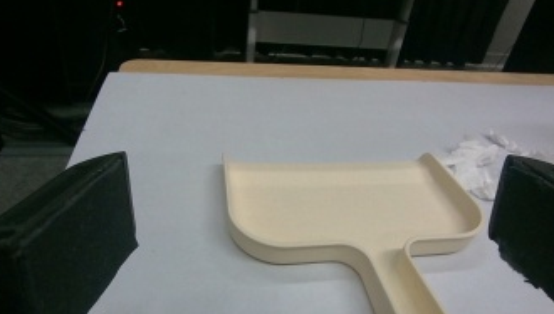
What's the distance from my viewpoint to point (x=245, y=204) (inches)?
About 9.9 inches
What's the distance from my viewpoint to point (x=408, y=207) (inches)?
About 10.5 inches
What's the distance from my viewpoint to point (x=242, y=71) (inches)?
About 19.8 inches
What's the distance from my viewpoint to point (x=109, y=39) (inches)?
About 50.8 inches
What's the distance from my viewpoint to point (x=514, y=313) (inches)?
About 8.0 inches
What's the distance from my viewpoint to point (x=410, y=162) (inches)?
About 12.1 inches
